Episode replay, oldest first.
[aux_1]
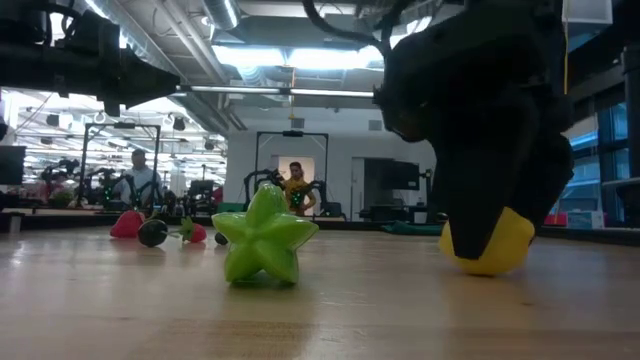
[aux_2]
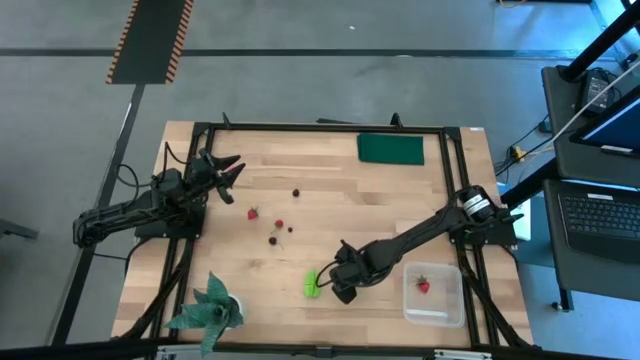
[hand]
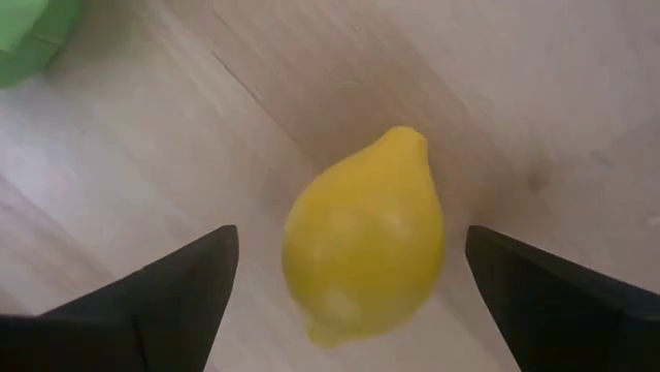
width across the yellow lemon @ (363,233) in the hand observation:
1.8 inches
